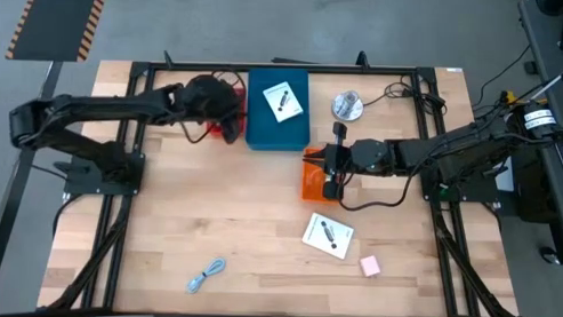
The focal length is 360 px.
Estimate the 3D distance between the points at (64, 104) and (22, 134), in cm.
9.4
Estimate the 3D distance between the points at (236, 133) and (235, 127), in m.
0.01
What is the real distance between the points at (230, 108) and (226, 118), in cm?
6.0
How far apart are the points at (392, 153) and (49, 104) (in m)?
0.72
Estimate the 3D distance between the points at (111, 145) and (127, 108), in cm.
21.7
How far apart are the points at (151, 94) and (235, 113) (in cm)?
21.4
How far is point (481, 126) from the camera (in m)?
0.71
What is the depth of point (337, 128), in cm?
87.7
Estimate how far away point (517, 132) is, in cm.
72.2
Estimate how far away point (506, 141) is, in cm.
70.3
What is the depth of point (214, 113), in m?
0.88
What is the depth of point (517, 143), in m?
0.69
